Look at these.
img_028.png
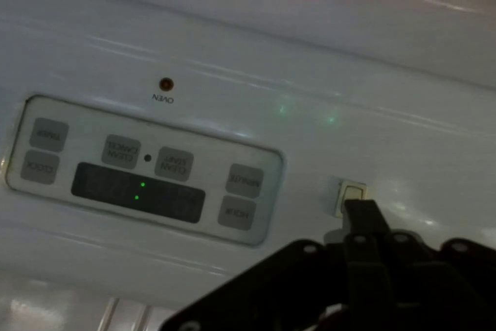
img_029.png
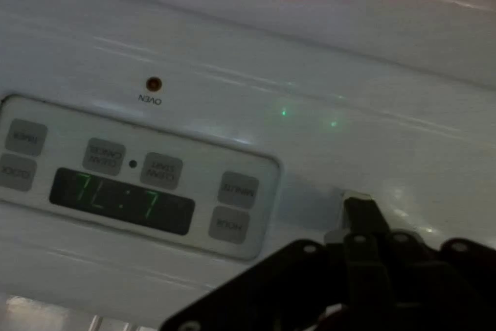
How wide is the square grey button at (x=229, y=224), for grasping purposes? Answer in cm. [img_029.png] 1.9 centimetres.
